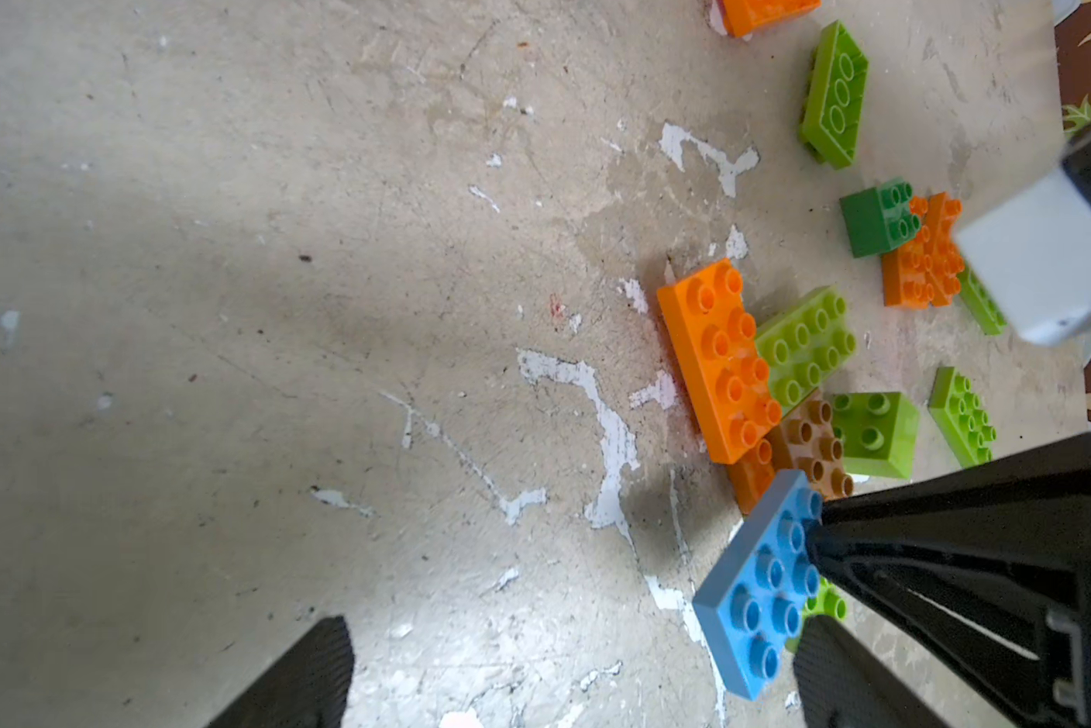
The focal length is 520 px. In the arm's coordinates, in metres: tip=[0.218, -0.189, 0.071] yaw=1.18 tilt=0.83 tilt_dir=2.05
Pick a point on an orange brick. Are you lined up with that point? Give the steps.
Orange brick: pixel (724, 371)
Going straight down, the gripper lands at: (455, 572)
Gap right in the picture ≈ 0.090 m
Gap up in the picture ≈ 0.055 m
Picture right, in the arm's axes = (cos(yaw), sin(yaw)) = (cos(1.18), sin(1.18)) = (0.381, 0.925)
Picture up, in the arm's axes = (-sin(yaw), cos(yaw)) = (-0.925, 0.381)
Move = gap right * picture right + gap up * picture up = 0.090 * (0.381, 0.925) + 0.055 * (-0.925, 0.381) = (-0.017, 0.104) m
Goal = tip + move = (0.218, -0.189) + (-0.017, 0.104) = (0.201, -0.085) m
Distance to move = sqrt((-0.017)^2 + 0.104^2) = 0.105 m
Lined up (within 0.02 m)? 0.105 >= 0.02, so no
